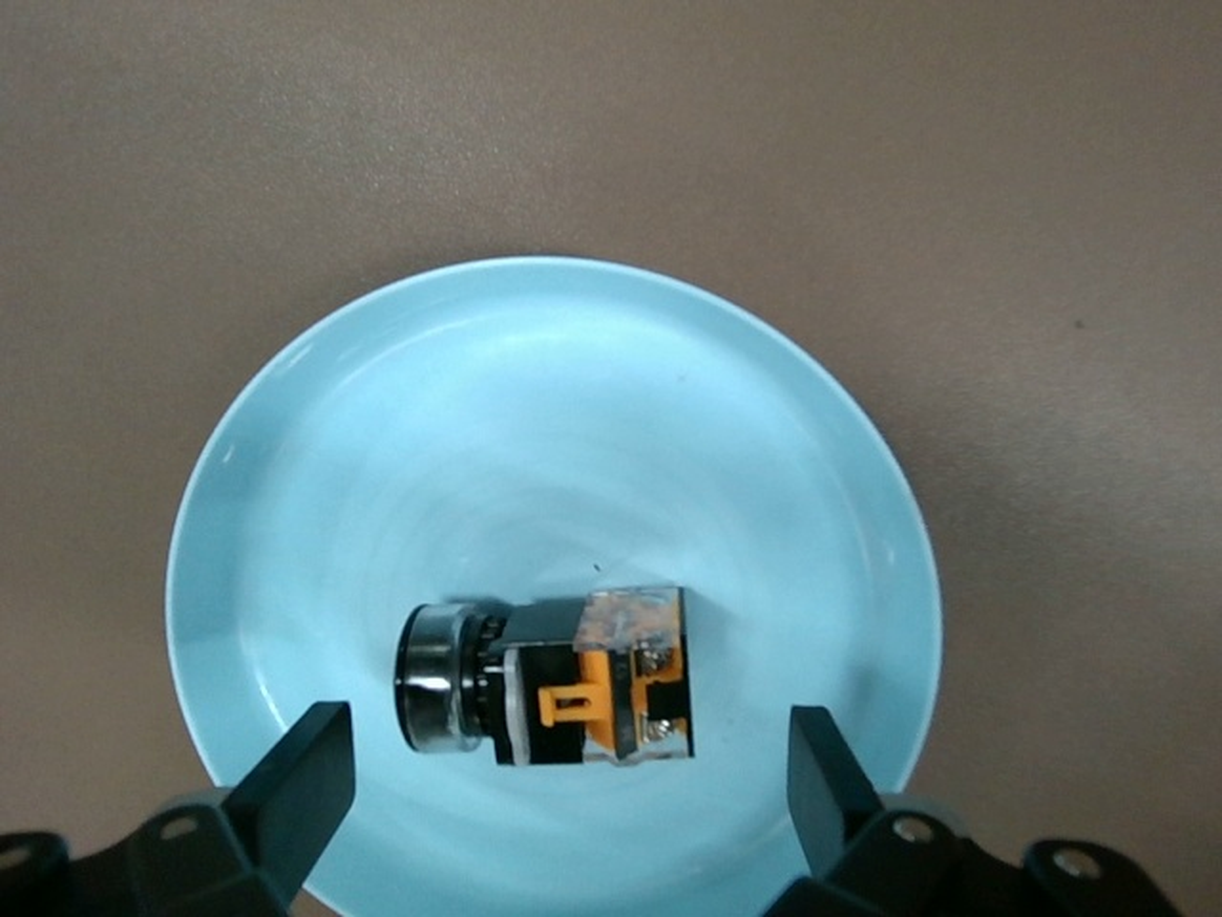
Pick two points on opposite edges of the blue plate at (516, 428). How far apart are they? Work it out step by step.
Actual size ≈ 18.3 cm
Edges: (168, 587), (936, 587)
Apparent size = 936 − 168 = 768 px
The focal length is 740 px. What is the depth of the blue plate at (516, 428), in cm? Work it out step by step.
Depth = focal length × actual size / apparent size = 740 × 18.3 / 768 = 17.6 cm
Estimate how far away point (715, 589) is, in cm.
18.9
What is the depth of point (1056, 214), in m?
0.171
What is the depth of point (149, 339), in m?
0.186
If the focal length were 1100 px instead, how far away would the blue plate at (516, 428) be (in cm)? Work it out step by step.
Depth = focal length × actual size / apparent size = 1100 × 18.3 / 768 = 26.2 cm
